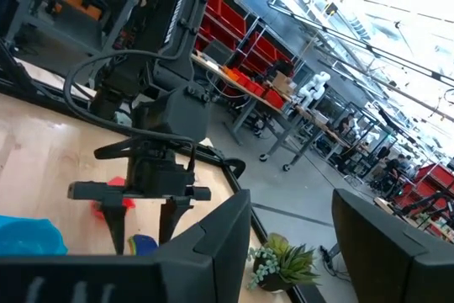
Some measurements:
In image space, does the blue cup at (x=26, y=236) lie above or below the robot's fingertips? below
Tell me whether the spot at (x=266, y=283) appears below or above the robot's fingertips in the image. below
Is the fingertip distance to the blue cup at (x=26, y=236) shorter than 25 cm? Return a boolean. false
